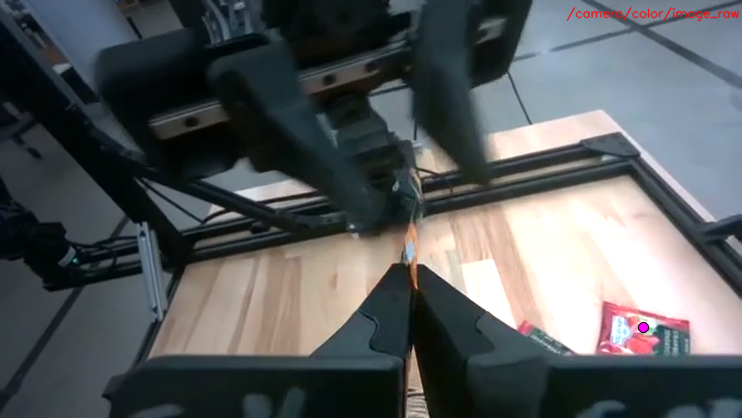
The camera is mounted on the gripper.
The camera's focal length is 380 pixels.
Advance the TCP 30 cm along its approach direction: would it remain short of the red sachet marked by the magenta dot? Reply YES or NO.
NO
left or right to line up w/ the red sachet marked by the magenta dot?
For the red sachet marked by the magenta dot, it's right.
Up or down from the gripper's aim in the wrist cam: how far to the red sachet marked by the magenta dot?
Looks like 19.4 cm down.
